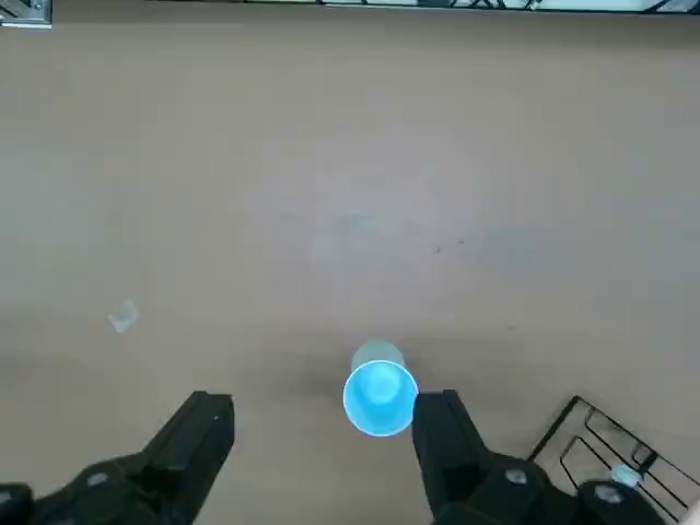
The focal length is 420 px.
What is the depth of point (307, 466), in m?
0.596
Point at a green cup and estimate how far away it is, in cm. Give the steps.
Position in the image: (378, 351)
Edge pixels: (352, 356), (401, 352)
Size in the image = √((401 − 352)² + (356 − 352)²) = 49 px
Actual size ≈ 6.7 cm
Distance from the camera = focal length × actual size / size in the image = 420 × 6.7 / 49 = 57.4 cm
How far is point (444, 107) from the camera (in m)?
0.580
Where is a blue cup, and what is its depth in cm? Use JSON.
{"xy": [381, 397], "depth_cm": 52.1}
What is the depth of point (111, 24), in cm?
60.1
